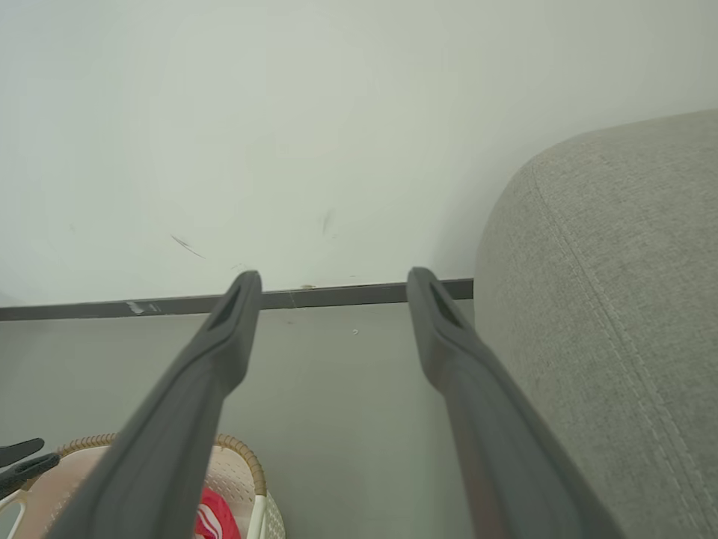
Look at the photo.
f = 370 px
> Order pixel <153, 311> and pixel <493, 61> by distance to the camera: which is closest? Answer in JSON.
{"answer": "pixel <493, 61>"}
> What depth would a depth sensor at the camera report for pixel <71, 22>? Use inches. Answer in JSON.
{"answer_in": 14.7}
> Estimate, in the real 3D scene, the distance from pixel <71, 22> to pixel <650, 181>. Use inches. Answer in JSON.
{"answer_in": 22.4}
> What is the distance between the camera and pixel <430, 301>? Use inches. Answer in JSON.
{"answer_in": 3.7}
> If you measured straight from pixel <430, 301> to pixel <493, 61> with a ruler, what would you get? Use inches. Answer in JSON.
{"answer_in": 15.2}
> Is the separation between pixel <626, 340> and the camera under 3.7 in? Answer in JSON.
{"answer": false}
